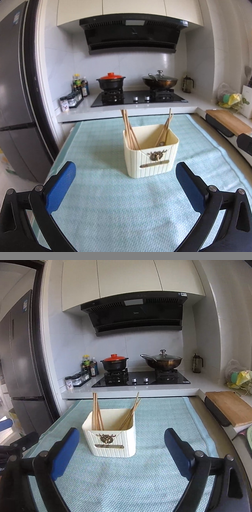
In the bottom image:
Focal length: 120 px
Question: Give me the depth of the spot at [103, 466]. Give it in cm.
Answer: 32.3 cm

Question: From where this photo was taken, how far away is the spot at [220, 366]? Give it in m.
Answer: 0.693 m

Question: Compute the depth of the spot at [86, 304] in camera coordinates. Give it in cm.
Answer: 81.0 cm

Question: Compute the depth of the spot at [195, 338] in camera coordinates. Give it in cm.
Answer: 107.9 cm

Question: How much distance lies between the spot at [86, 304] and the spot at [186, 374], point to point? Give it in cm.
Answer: 107.8 cm

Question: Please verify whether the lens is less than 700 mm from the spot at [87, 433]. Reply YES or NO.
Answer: YES

